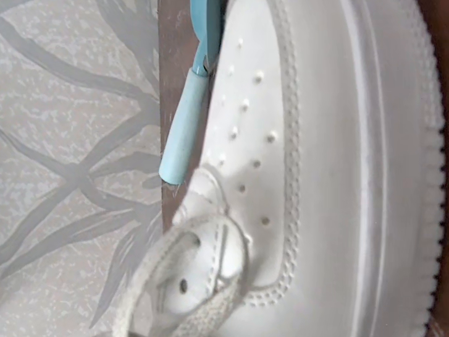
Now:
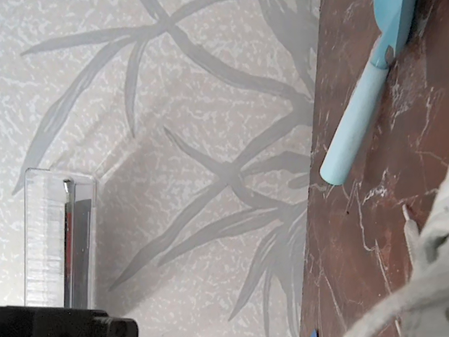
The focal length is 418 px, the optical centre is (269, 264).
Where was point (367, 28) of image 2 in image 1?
[191, 36]
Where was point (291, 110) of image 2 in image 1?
[139, 111]
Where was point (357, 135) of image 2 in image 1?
[189, 136]
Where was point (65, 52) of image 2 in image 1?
out of view
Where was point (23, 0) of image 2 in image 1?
out of view
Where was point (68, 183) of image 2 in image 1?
out of view
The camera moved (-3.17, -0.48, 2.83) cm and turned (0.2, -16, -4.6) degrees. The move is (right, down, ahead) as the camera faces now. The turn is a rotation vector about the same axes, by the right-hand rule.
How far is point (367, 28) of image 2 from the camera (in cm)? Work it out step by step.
Match in image 1: (191, 36)
Lens distortion: small, but non-square pixels can throw off triangulation
Estimated depth: about 37.6 cm
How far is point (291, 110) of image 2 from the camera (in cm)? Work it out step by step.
Match in image 1: (139, 111)
Lens distortion: small, but non-square pixels can throw off triangulation
Estimated depth: about 65.9 cm
